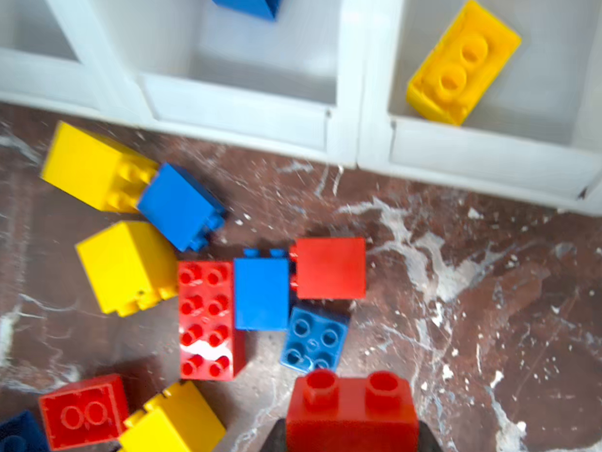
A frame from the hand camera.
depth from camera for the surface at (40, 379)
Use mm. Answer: Roughly 246 mm from the viewpoint.
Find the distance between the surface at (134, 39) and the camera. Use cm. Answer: Approximately 17.1 cm.
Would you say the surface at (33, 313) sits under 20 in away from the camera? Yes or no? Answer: Yes.
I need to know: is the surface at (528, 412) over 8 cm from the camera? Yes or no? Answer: Yes.
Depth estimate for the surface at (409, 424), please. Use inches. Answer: The surface at (409, 424) sits about 2.7 in away.
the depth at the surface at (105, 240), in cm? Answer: Somewhere near 19.6 cm.
